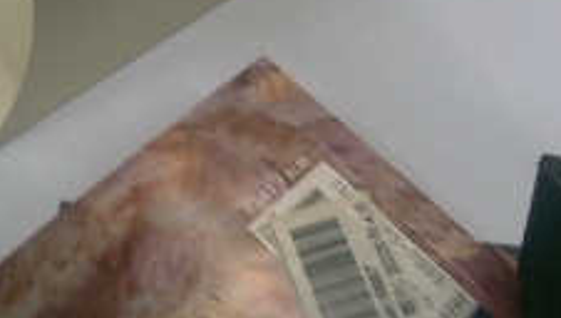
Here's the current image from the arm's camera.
the white barcode sticker @ (358, 304) depth estimate: 0.094 meters
the top magazine @ (199, 301) z-depth: 0.091 meters
farther target (point (323, 78), point (544, 286)): point (323, 78)
point (175, 224) observed depth: 0.096 meters
point (192, 45) depth (from camera): 0.152 meters
depth reading for point (6, 177): 0.129 meters
distance the white barcode sticker @ (358, 304) to point (6, 177): 0.091 meters
